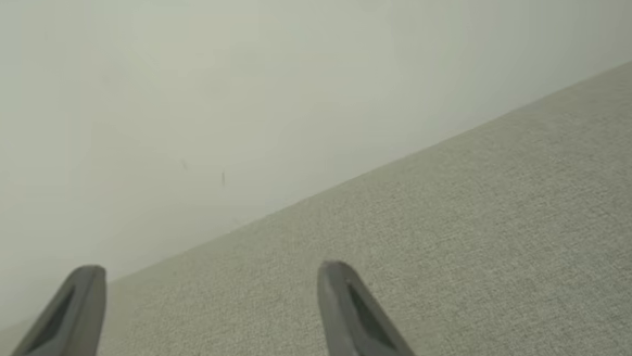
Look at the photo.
Out of pixel (84, 50) and pixel (438, 191), which is closer in? Pixel (438, 191)
Tell me by how much pixel (285, 282) is farther from the camera than pixel (565, 316). 109 mm
Camera distance of pixel (577, 72)? 644 mm
distance from camera to pixel (43, 178)? 633 mm
What's the range from the camera to pixel (113, 142)? 626 mm
distance from pixel (84, 50) to pixel (565, 316)? 543 mm
What distance is there between pixel (438, 191) and pixel (113, 142)? 404 mm
